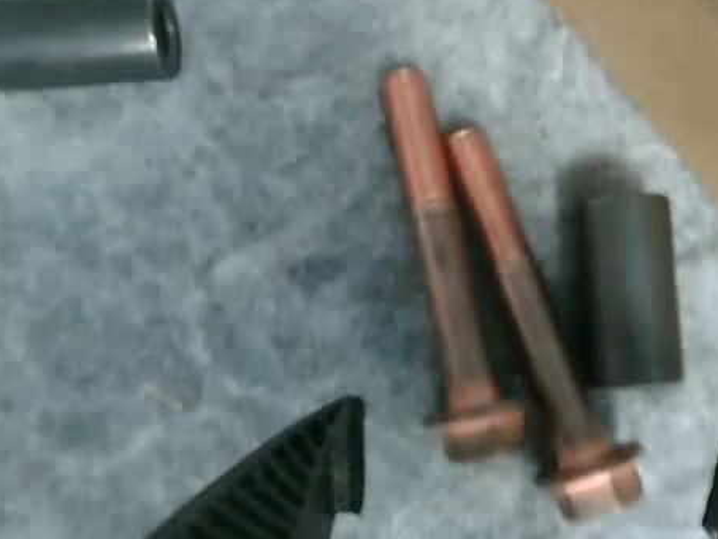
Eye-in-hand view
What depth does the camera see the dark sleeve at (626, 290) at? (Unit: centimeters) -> Around 13.7 centimeters.
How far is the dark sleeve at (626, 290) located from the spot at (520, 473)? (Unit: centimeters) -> Looks like 4.2 centimeters.
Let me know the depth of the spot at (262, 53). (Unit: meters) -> 0.157 meters or so.
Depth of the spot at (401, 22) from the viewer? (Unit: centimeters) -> About 15.7 centimeters.
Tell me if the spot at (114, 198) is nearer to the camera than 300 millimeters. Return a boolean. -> True
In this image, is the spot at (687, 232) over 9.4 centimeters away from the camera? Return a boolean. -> True
